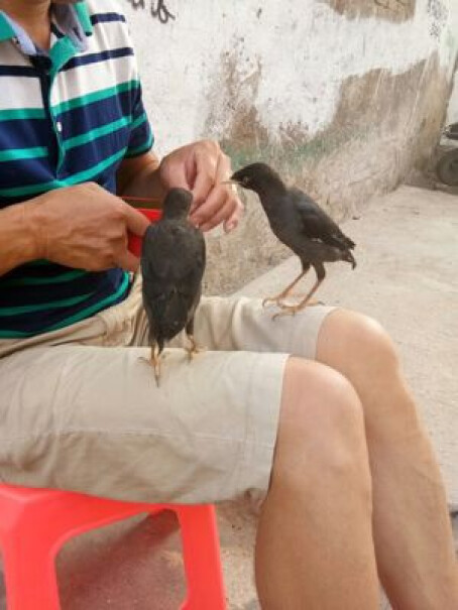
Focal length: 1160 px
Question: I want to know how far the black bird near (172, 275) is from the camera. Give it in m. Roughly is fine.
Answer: The depth is 1.22 m.

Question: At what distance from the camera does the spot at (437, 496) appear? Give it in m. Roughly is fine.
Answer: The spot at (437, 496) sits about 1.38 m away.

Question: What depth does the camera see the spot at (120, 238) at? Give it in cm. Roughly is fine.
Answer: 127 cm or so.

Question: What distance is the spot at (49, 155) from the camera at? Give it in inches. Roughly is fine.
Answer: 52 in or so.

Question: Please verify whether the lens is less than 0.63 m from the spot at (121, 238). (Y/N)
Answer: N

